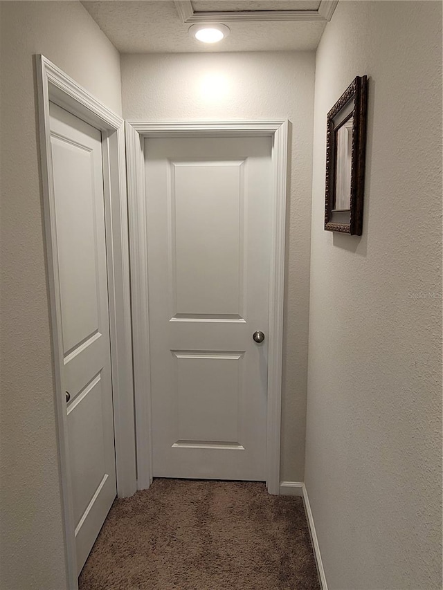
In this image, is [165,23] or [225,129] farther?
[225,129]

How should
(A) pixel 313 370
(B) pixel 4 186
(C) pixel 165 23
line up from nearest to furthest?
(B) pixel 4 186, (C) pixel 165 23, (A) pixel 313 370

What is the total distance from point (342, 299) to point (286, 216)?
836mm

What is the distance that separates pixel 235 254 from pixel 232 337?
47cm

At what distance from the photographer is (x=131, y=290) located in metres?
2.32

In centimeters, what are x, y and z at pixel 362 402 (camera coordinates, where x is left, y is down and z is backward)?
(-40, 31, -123)

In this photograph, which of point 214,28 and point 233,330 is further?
point 233,330

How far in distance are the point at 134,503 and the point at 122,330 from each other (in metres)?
0.97

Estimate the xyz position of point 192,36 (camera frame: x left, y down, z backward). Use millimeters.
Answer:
(129, -1166, -1946)

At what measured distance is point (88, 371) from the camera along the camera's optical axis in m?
1.97

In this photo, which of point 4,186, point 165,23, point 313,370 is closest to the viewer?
point 4,186

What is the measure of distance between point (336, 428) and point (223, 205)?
4.26 feet

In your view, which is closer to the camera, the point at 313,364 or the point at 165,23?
the point at 165,23

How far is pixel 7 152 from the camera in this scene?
1.19m

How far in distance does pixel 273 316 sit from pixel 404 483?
1.46 metres

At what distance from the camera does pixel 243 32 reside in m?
1.91

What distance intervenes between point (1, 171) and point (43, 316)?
47 cm

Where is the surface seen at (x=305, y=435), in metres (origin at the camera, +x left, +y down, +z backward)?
(-0.47, 0.78, -2.40)

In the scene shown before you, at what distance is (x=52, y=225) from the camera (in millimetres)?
1421

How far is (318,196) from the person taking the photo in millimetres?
2059

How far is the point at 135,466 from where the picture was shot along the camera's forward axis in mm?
2465

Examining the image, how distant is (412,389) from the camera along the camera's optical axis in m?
0.86

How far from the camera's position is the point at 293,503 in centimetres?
239
